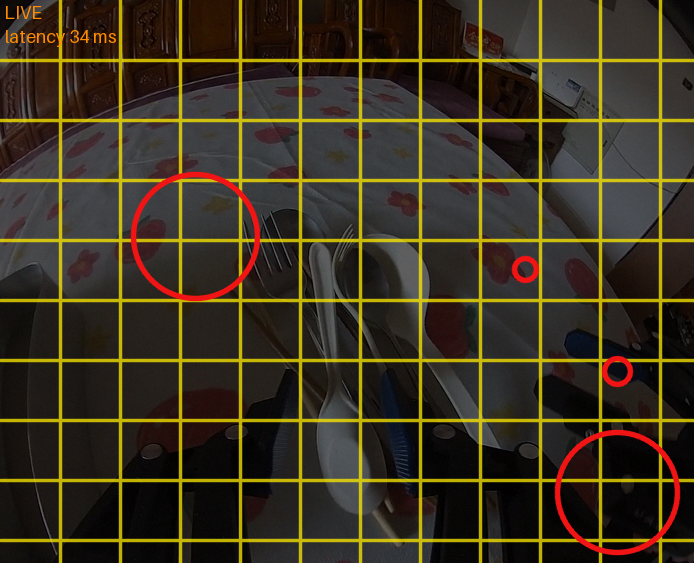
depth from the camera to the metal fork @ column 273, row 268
174 millimetres
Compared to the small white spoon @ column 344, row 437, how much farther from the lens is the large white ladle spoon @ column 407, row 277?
63 millimetres
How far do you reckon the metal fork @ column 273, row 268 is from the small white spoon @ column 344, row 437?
107 millimetres
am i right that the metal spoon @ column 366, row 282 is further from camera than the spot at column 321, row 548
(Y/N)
Y
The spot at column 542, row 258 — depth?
250 millimetres
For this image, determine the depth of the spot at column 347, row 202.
241 millimetres
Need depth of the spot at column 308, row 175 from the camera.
258 millimetres
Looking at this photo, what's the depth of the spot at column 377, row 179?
271 millimetres
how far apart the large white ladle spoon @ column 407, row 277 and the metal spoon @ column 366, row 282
26 millimetres
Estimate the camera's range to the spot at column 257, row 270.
171 millimetres
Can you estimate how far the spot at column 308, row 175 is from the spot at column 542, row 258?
249 millimetres
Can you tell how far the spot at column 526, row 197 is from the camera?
321 millimetres
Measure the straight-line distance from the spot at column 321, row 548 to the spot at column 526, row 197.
416 millimetres
